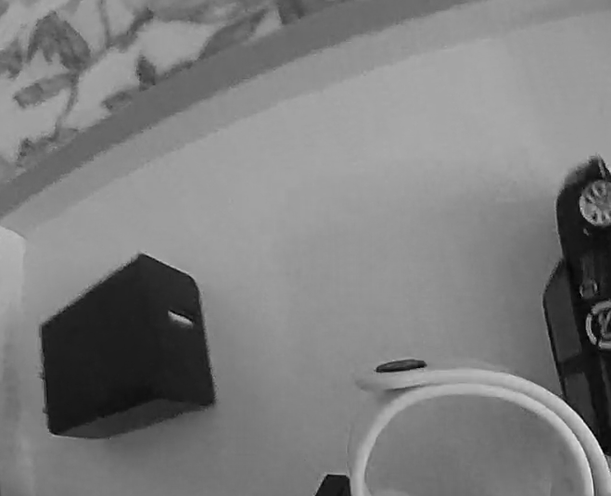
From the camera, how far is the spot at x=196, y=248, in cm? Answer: 19.0cm
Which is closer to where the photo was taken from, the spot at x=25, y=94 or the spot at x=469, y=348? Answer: the spot at x=469, y=348
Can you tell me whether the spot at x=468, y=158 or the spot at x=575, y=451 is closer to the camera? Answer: the spot at x=575, y=451
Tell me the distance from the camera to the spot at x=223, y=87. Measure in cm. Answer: 18.9cm
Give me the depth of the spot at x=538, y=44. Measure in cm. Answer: 16.6cm
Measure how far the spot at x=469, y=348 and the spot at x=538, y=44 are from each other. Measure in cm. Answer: 10.1cm
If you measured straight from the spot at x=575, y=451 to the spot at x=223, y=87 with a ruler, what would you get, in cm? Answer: 15.5cm
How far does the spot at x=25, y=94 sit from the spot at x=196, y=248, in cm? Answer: 17.6cm
